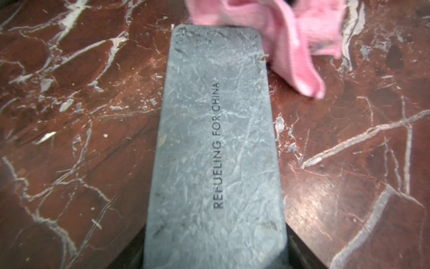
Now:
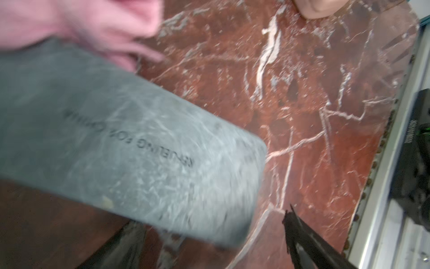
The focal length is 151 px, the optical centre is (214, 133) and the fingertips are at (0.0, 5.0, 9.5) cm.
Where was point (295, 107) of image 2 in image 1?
[402, 74]
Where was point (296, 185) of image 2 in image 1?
[426, 166]
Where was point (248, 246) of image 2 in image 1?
[365, 233]
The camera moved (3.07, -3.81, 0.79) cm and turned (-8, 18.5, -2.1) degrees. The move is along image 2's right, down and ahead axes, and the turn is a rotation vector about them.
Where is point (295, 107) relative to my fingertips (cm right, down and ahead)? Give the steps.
Match in image 1: (402, 74)
Lens distortion: small
Without the rotation = (402, 74) rotated by (8, -18.5, 2.1) degrees = (319, 73)
Disparity in y = 73 - 107 = -34 px
Pixels from centre = 73 - 133 = -60 px
Depth = (focal length × move down - pixels from centre × move ahead) / disparity = (151 × (-3.81) - (-60) × 0.79) / (-34) = (-575.31 - (-47.4)) / (-34) = -527.91 / (-34) = 15.5 cm
Right of the camera ≈ 8.3 cm
Down from the camera ≈ -2.5 cm
From the fingertips = (right, down, depth) - fingertips = (8.3, -2.5, 15.5) - (0.0, 5.0, 9.5) = (8.3, -7.5, 6.0) cm
Would the fingertips close on that exact spot? no
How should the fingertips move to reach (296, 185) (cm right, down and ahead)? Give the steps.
Match in image 1: (426, 166)
Lens distortion: small
Without the rotation = (426, 166) rotated by (8, -18.5, 2.1) degrees = (321, 143)
Disparity in y = 143 - 185 = -42 px
Pixels from centre = 143 - 133 = 10 px
Depth = (focal length × move down - pixels from centre × move ahead) / disparity = (151 × (-3.81) - 10 × 0.79) / (-42) = (-575.31 - 7.9) / (-42) = -583.21 / (-42) = 13.9 cm
Right of the camera ≈ 7.5 cm
Down from the camera ≈ 4.4 cm
From the fingertips = (right, down, depth) - fingertips = (7.5, 4.4, 13.9) - (0.0, 5.0, 9.5) = (7.5, -0.6, 4.4) cm
Would the fingertips close on that exact spot? no
